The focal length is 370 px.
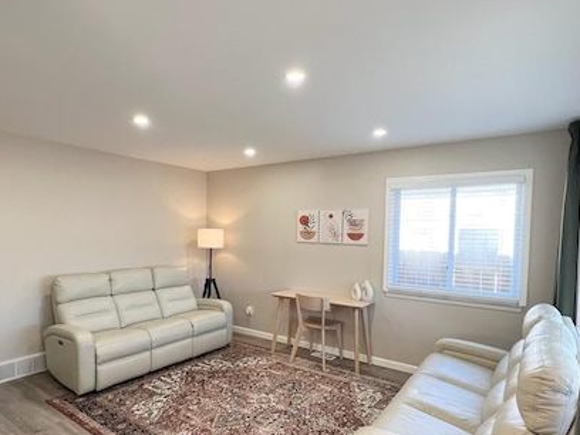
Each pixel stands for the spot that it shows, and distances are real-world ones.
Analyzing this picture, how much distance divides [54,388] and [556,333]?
3.93 meters

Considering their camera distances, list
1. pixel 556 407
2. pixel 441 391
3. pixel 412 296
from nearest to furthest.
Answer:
pixel 556 407 → pixel 441 391 → pixel 412 296

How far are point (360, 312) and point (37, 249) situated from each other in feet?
11.5

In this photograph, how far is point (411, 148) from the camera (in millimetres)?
4106

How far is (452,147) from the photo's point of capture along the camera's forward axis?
12.8 ft

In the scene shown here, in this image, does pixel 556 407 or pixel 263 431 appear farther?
pixel 263 431

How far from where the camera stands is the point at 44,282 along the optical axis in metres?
3.70

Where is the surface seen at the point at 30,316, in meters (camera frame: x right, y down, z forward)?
(-2.66, 1.01, 3.56)

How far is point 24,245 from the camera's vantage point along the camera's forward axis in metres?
3.56

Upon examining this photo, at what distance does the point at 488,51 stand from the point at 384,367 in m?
3.22

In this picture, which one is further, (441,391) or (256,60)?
(441,391)

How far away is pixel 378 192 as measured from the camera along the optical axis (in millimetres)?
4280

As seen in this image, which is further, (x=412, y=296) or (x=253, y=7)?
(x=412, y=296)

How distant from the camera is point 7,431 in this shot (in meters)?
2.47

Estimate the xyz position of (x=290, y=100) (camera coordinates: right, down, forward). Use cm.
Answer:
(-1, -80, 268)

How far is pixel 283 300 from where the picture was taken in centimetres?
471

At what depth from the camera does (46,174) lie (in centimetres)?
377

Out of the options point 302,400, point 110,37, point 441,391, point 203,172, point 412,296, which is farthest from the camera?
point 203,172

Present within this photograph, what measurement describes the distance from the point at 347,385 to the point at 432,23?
3027mm

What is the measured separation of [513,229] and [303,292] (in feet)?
7.46

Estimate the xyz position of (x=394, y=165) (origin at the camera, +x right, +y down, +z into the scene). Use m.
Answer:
(1.10, -0.54, 4.20)

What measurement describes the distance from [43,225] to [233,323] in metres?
2.81

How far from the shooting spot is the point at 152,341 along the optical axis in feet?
11.8
